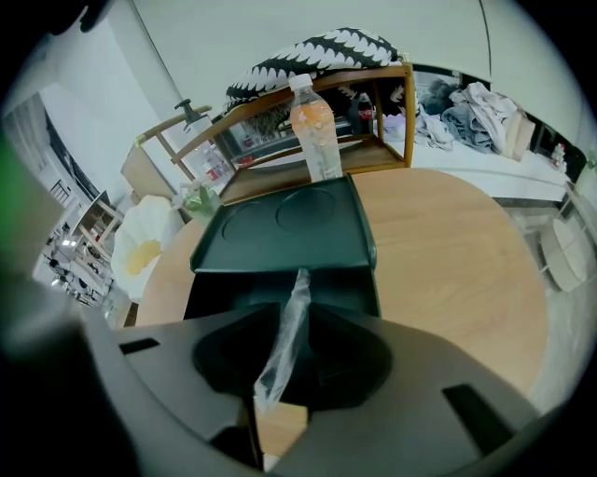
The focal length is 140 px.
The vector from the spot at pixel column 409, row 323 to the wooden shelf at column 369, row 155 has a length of forty-six centimetres.
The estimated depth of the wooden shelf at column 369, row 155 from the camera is thirty-eight centimetres.
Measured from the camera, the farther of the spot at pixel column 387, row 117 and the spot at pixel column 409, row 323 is the spot at pixel column 387, row 117.
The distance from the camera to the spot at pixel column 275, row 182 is forty-seven centimetres.
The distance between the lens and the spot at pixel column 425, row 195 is twenty-two centimetres.
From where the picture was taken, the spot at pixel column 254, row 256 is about seventeen centimetres away.
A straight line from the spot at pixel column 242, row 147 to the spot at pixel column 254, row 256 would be one hundred twenty-nine centimetres long.
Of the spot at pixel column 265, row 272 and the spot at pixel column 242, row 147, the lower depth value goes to the spot at pixel column 265, row 272.
